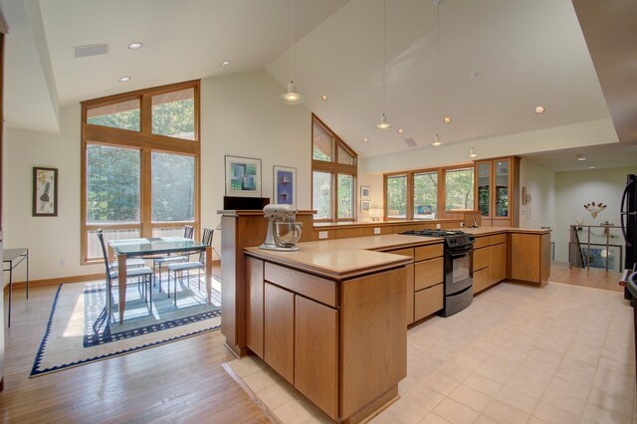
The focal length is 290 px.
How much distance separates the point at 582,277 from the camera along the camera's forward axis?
518 centimetres

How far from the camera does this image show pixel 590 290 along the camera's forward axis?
14.2 feet

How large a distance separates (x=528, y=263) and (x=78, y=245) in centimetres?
730

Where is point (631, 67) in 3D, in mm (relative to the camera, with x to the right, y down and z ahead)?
(2600, -1203, 2383)

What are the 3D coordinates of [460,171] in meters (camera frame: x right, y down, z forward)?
(3.63, -1.03, 7.35)

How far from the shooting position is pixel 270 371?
7.11 feet

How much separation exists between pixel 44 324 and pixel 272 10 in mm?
4626

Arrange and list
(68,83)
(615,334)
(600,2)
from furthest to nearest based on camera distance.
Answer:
(68,83) → (615,334) → (600,2)

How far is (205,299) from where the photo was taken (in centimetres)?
393

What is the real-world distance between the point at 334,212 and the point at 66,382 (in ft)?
23.0

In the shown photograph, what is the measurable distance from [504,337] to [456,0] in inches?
162

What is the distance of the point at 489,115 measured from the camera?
5.70 meters

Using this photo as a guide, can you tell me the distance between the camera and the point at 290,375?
184 cm

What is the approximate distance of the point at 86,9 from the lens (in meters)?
2.58

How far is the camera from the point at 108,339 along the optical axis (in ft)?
8.82

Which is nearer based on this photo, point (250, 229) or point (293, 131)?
point (250, 229)

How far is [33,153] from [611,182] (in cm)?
1311

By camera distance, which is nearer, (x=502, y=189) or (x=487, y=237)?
(x=487, y=237)

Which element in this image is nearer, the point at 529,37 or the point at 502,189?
the point at 529,37

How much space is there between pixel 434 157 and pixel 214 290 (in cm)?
603

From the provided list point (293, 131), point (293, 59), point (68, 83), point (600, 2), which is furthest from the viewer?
point (293, 131)

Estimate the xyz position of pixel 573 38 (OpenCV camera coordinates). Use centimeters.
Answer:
(347, -236, 389)

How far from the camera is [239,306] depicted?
2363mm
